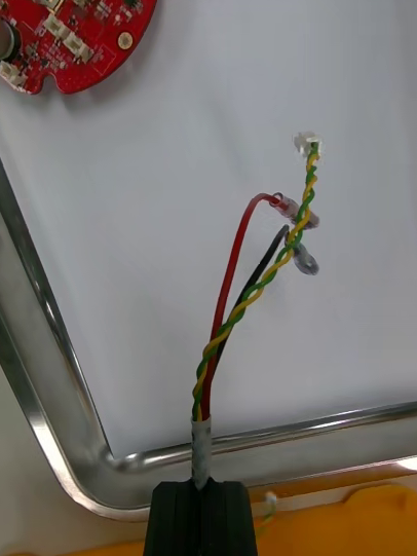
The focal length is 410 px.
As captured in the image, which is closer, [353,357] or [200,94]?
[200,94]

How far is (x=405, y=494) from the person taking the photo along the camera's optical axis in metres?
0.235

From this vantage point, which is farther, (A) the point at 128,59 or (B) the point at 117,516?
(B) the point at 117,516

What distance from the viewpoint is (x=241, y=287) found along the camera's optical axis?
207 millimetres

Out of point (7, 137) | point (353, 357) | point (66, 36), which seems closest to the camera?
point (66, 36)

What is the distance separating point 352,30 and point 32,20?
13.3 centimetres

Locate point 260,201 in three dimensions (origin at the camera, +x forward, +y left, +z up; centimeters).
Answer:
(19.5, -2.5, 3.6)

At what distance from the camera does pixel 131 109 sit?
185mm

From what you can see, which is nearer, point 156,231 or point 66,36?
point 66,36

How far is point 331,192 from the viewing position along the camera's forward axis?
0.633ft

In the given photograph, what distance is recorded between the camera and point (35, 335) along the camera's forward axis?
20.3cm

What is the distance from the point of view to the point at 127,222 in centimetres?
19.9

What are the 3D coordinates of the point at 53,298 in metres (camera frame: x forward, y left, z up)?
(0.211, 0.081, -0.011)

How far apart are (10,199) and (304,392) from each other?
0.596ft

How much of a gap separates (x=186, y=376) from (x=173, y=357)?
14 mm

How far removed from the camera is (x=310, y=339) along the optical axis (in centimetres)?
21.4

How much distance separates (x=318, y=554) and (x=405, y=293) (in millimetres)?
144

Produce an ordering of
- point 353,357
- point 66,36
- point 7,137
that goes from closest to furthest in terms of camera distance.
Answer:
point 66,36
point 7,137
point 353,357

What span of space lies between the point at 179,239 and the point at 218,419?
0.346 ft

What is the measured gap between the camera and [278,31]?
17.5cm

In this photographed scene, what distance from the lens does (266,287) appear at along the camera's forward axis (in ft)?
0.678

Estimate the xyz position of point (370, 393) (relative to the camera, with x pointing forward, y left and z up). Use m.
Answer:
(0.221, -0.089, -0.063)
